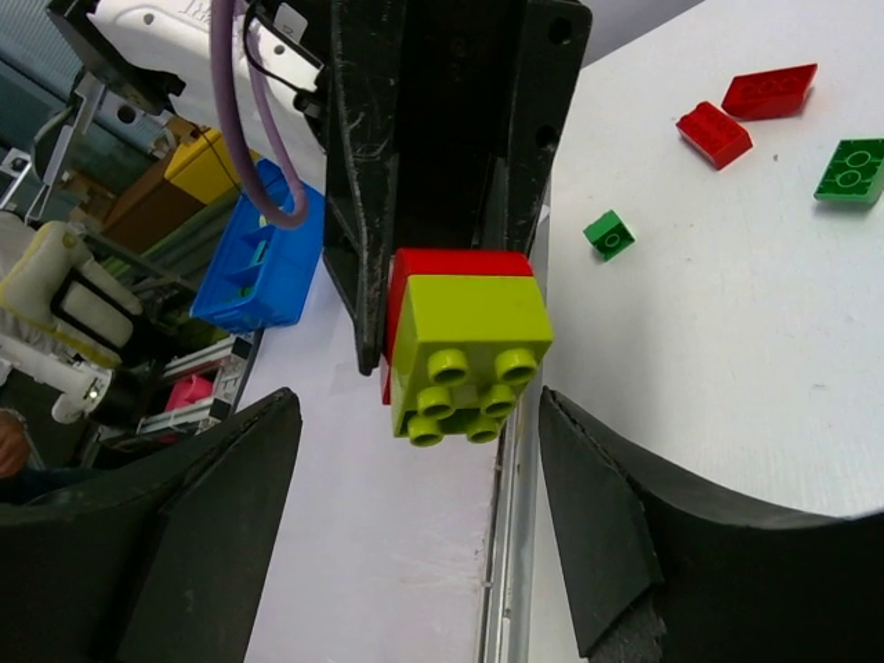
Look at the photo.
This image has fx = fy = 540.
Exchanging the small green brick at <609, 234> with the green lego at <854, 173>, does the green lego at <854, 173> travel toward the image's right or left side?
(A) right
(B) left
(B)

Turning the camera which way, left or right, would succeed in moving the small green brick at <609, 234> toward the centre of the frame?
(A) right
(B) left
(A)

